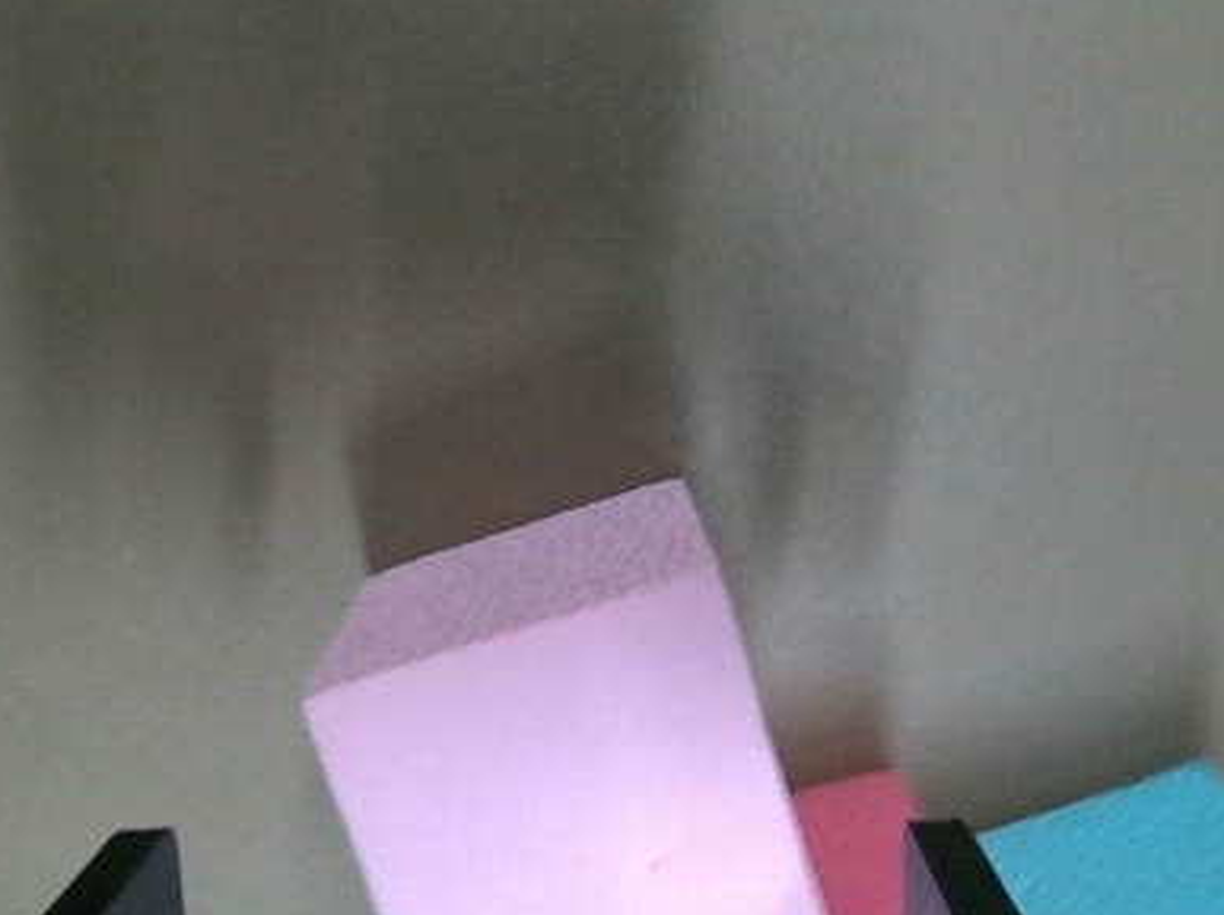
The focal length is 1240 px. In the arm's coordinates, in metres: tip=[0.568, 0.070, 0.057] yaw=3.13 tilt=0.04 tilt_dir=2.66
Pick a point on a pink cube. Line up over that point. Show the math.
Pink cube: at (567, 776)
Where the gripper would land: (547, 822)
Gap right in the image ~ 0.003 m
Gap up in the image ~ 0.006 m
Image right, in the arm's axes = (cos(yaw), sin(yaw)) = (cos(3.13), sin(3.13)) = (-1.000, 0.012)
Image up, in the arm's axes = (-sin(yaw), cos(yaw)) = (-0.012, -1.000)
Move = gap right * image right + gap up * image up = 0.003 * (-1.000, 0.012) + 0.006 * (-0.012, -1.000) = (-0.003, -0.006) m
Target = tip + move = (0.568, 0.070) + (-0.003, -0.006) = (0.565, 0.064) m
Distance to move = sqrt((-0.003)**2 + (-0.006)**2) = 0.007 m
Lined up already (within 0.02 m)? 0.007 < 0.02, so yes
